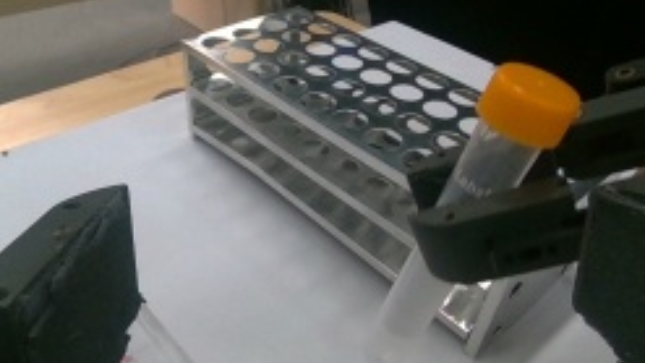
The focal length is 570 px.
Q1. open gripper how much for the orange cap seen at [531, 103]?
A1. 20 mm.

Q2. Range to the orange cap seen at [531, 103]?
A2. 125 mm.

